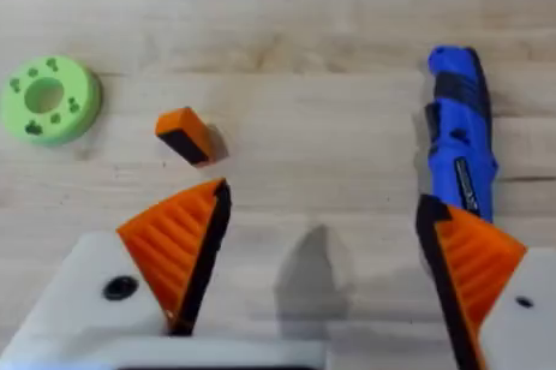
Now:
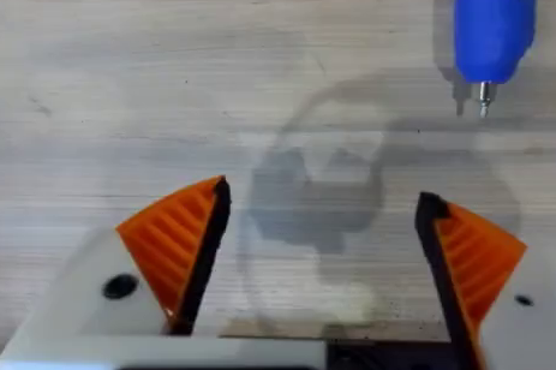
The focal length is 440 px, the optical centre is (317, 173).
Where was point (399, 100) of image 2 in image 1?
[393, 296]
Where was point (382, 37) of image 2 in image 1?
[378, 244]
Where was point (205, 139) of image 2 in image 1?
[227, 326]
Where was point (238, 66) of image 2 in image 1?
[261, 264]
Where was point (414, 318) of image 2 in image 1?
out of view
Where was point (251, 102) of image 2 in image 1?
[269, 294]
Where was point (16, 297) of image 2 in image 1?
out of view
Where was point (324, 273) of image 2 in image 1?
out of view
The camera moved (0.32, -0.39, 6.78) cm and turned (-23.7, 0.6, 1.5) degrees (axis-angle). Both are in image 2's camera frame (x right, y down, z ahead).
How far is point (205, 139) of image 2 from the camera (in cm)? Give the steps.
Match in image 1: (227, 326)
Lens distortion: small
Corrected for the turn = (227, 326) rotated by (23.7, -0.6, -1.5) degrees = (229, 141)
Shift in x = 229 - 205 = 24 px
Pixels from centre = 229 - 317 = -88 px
Depth = (focal length × move right - pixels from centre × move ahead) / shift = (440 × 0.32 - (-88) × 6.78) / 24 = (140.8 - (-596.64)) / 24 = 737.44 / 24 = 30.7 cm
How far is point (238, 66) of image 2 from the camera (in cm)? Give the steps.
Match in image 1: (261, 264)
Lens distortion: small
Corrected for the turn = (261, 264) rotated by (23.7, -0.6, -1.5) degrees = (256, 81)
Shift in x = 256 - 238 = 18 px
Pixels from centre = 256 - 317 = -61 px
Depth = (focal length × move right - pixels from centre × move ahead) / shift = (440 × 0.32 - (-61) × 6.78) / 18 = (140.8 - (-413.58)) / 18 = 554.38 / 18 = 30.8 cm
